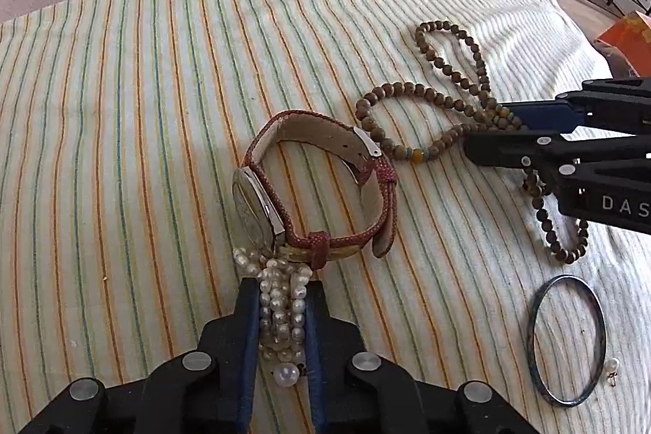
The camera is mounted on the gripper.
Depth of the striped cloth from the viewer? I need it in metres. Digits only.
0.123

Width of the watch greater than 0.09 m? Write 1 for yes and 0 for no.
0

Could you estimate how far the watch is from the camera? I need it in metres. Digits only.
0.117

